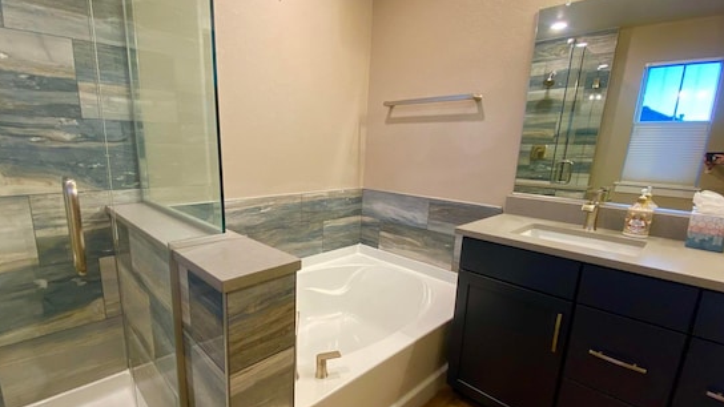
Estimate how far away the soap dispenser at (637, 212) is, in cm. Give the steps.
Edges: (647, 187), (634, 237)
Actual size ~ 22.5 cm
Size in pixels = sqrt((647 - 634)**2 + (237 - 187)**2) = 52 px
Focal length ~ 350 px
Distance = focal length * actual size / size in pixels = 350 * 22.5 / 52 = 151.4 cm
